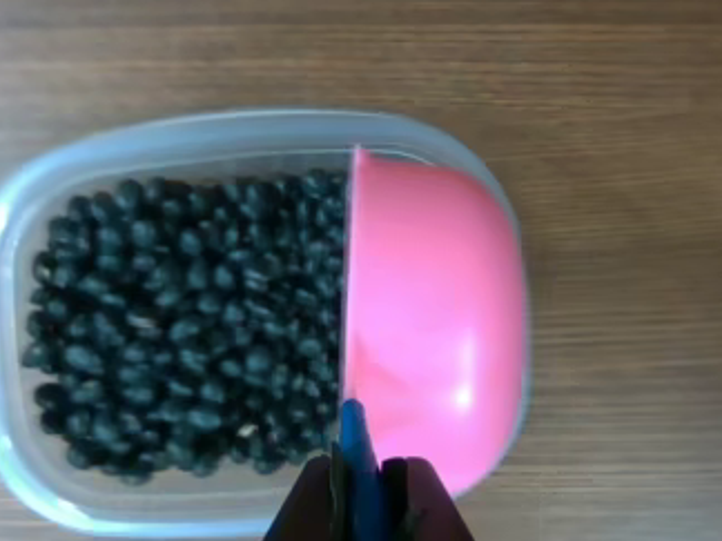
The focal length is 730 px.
The 3D distance between point <16, 148> and point <25, 41> comes to 0.041 m.
The camera sees point <535, 426> at a depth of 0.283 m.
Comparing point <32, 288> with point <674, 14>, the object at greater depth is point <674, 14>.
